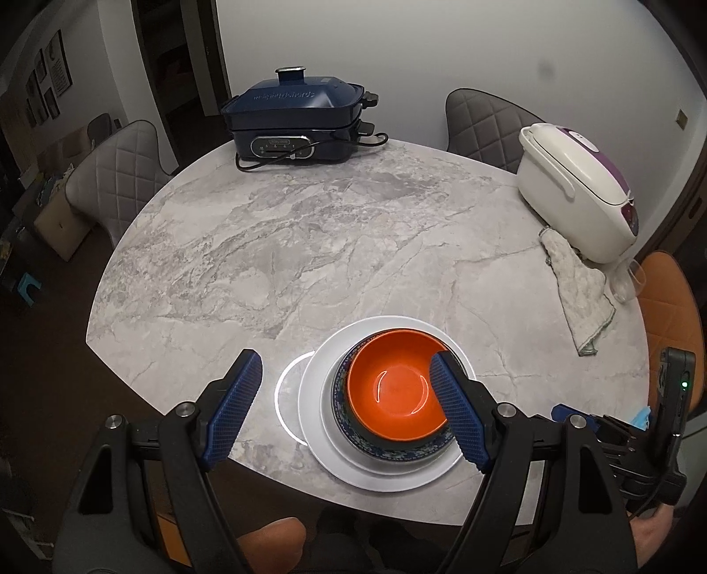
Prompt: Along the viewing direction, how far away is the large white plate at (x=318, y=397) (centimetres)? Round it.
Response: Roughly 31 cm

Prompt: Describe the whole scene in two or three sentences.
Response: A pale grey table with curved edges stands in a room with padded chairs around it. On it are a stack of dishes, two kitchen appliances and a folded cloth. Dark gripper jaws with blue pads reach in from the bottom of the view.

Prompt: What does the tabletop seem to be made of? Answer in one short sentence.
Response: It seems to be made of grey marble or a marble-look stone.

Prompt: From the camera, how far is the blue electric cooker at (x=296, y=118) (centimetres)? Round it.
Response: Roughly 50 cm

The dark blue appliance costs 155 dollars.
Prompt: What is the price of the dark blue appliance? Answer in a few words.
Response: 155 dollars

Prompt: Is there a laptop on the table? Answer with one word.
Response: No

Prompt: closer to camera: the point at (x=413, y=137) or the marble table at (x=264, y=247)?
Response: The marble table at (x=264, y=247)

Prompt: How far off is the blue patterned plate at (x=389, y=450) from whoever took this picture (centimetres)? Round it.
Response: Roughly 24 cm

